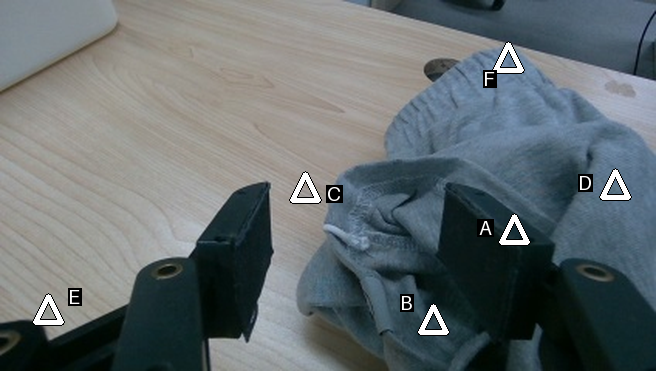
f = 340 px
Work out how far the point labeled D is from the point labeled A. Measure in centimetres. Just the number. 5.8
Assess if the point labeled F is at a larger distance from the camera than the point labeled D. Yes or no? yes
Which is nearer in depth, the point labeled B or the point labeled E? point labeled B
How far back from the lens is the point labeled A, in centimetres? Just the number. 7.1
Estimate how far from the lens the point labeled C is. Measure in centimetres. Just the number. 23.7
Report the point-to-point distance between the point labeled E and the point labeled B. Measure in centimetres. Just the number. 20.3
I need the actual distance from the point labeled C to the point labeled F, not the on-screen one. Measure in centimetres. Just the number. 15.0
